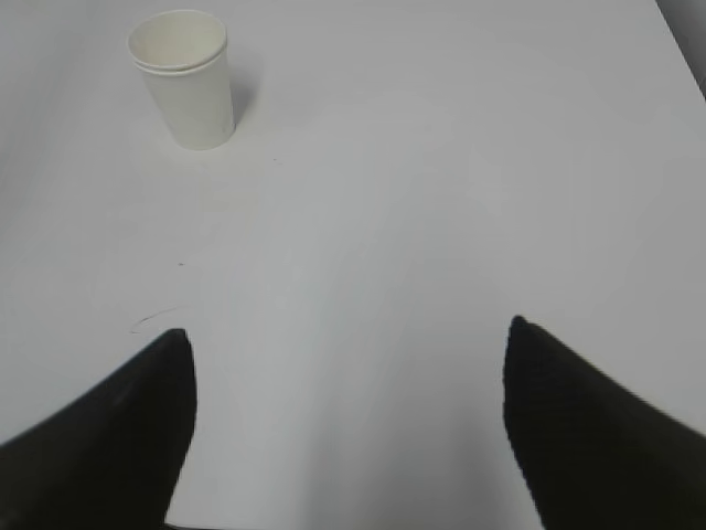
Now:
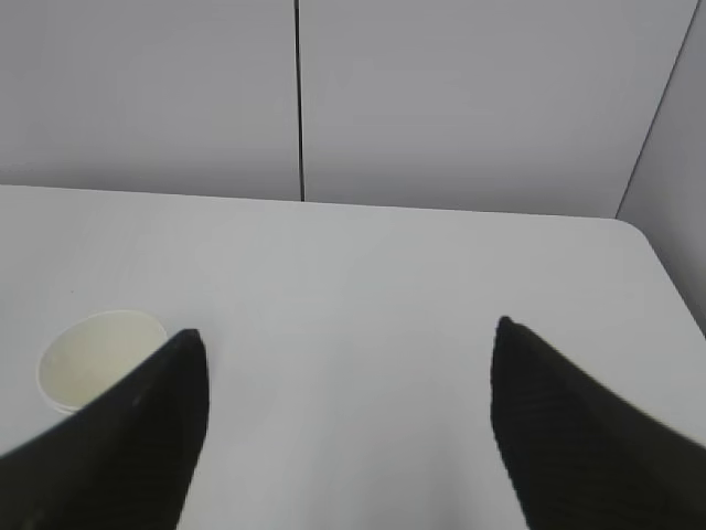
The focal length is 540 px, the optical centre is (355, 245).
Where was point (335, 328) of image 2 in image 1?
[352, 56]
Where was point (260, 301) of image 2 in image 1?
[286, 38]
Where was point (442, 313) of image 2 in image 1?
[446, 44]
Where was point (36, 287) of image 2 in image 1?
[91, 29]
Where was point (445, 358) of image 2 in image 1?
[446, 75]
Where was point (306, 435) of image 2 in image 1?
[330, 126]
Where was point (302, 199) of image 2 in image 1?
out of view
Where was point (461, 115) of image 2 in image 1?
out of view
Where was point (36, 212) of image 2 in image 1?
out of view
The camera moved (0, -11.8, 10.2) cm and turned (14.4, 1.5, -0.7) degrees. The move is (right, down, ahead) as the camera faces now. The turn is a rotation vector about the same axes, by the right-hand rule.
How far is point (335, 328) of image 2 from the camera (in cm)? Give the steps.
Same point in image 1: (352, 56)
Lens distortion: small
With the camera's turn undone = (352, 56) rotated by (-14.4, -1.5, 0.7) degrees = (340, 199)
Disparity in y = 199 - 328 = -129 px
Pixels from centre = 199 - 245 = -46 px
Depth = (focal length * move down - pixels from centre * move ahead) / disparity = (540 * (-11.8) - (-46) * 10.2) / (-129) = (-6372 - (-469.2)) / (-129) = -5902.8 / (-129) = 45.8 cm
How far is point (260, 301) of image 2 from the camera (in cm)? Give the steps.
Same point in image 1: (286, 38)
Lens distortion: small
With the camera's turn undone = (286, 38) rotated by (-14.4, -1.5, 0.7) degrees = (278, 181)
Disparity in y = 181 - 301 = -120 px
Pixels from centre = 181 - 245 = -64 px
Depth = (focal length * move down - pixels from centre * move ahead) / disparity = (540 * (-11.8) - (-64) * 10.2) / (-120) = (-6372 - (-652.8)) / (-120) = -5719.2 / (-120) = 47.7 cm
